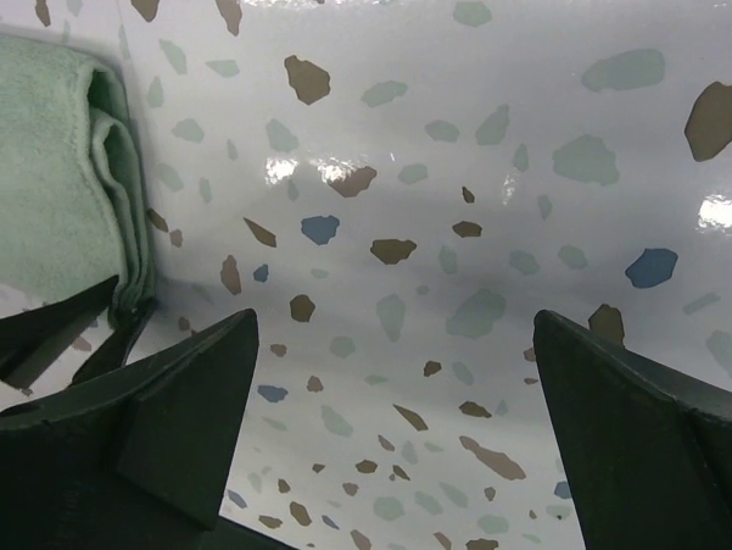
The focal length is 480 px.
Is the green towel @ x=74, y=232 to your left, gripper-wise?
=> yes
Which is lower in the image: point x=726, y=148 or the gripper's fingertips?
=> the gripper's fingertips
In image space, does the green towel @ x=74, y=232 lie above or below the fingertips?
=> above
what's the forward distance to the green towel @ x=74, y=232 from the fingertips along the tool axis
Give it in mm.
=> 95 mm
